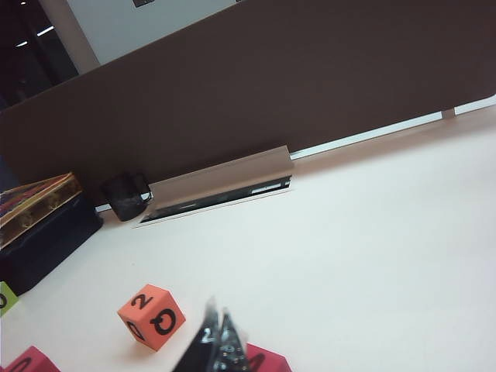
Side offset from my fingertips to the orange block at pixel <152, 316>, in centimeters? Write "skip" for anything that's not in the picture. left: 11.7
